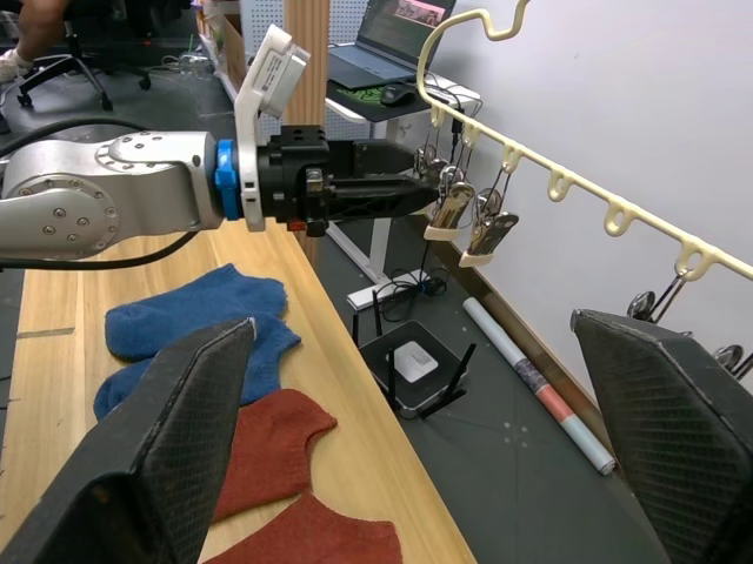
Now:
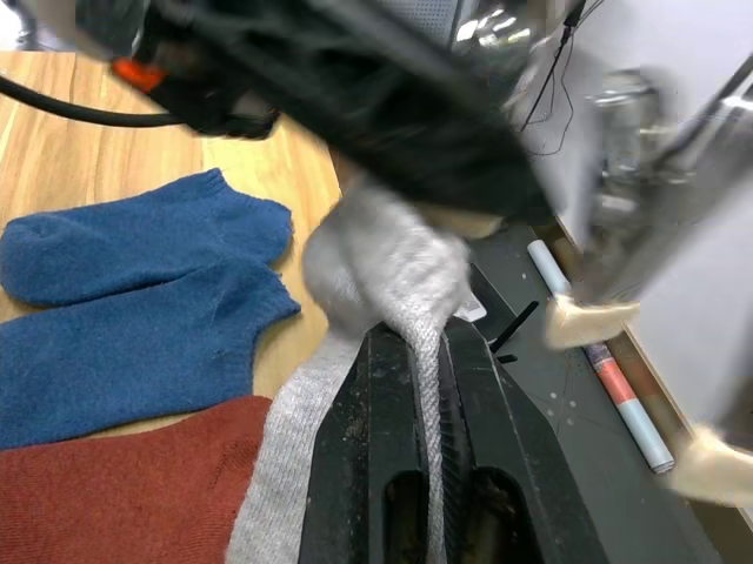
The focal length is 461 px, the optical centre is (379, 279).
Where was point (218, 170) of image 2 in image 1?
[231, 265]
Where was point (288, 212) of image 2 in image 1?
[282, 284]
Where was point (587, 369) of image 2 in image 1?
[530, 397]
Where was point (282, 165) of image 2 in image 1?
[270, 256]
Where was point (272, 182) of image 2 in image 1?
[266, 268]
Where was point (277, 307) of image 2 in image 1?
[287, 339]
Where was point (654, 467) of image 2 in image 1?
[600, 469]
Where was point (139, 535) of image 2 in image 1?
[234, 468]
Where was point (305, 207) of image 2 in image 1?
[291, 281]
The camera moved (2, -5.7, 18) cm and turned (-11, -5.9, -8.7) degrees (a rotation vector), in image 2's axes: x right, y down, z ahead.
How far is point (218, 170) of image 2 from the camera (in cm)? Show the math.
Match in image 1: (231, 265)
Lens distortion: small
Without the rotation = (231, 265) rotated by (11, 5.9, 8.7) degrees = (289, 158)
Parallax in x = 289 - 218 = 71 px
Pixels from centre = 289 - 379 = -90 px
Depth = (focal length * move right - pixels from centre * move ahead) / parallax = (461 * 2 - (-90) * 18) / 71 = (922 - (-1620)) / 71 = 2542 / 71 = 35.8 cm
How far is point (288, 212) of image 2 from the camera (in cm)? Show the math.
Match in image 1: (282, 284)
Lens distortion: small
Without the rotation = (282, 284) rotated by (11, 5.9, 8.7) degrees = (336, 184)
Parallax in x = 336 - 288 = 48 px
Pixels from centre = 336 - 379 = -43 px
Depth = (focal length * move right - pixels from centre * move ahead) / parallax = (461 * 2 - (-43) * 18) / 48 = (922 - (-774)) / 48 = 1696 / 48 = 35.3 cm
